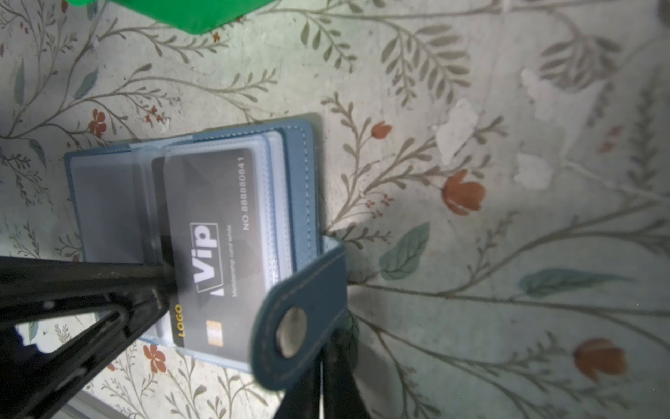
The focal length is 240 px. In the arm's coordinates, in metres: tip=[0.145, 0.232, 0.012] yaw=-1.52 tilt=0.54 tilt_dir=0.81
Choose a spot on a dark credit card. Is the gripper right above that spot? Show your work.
Dark credit card: pixel (214, 232)
Going straight down, the gripper lands at: (324, 333)
Error right in the picture: about -0.045 m
Error up in the picture: about 0.039 m
Picture right, in the arm's axes = (cos(yaw), sin(yaw)) = (cos(-1.52), sin(-1.52)) = (0.051, -0.999)
Picture up, in the arm's axes = (-sin(yaw), cos(yaw)) = (0.999, 0.051)
Move = error right * picture right + error up * picture up = -0.045 * (0.051, -0.999) + 0.039 * (0.999, 0.051) = (0.037, 0.047) m
Goal = tip + move = (0.145, 0.232) + (0.037, 0.047) = (0.182, 0.279) m
Length of the move = sqrt(0.037^2 + 0.047^2) = 0.060 m
Lined up (within 0.02 m)? 0.060 >= 0.02, so no
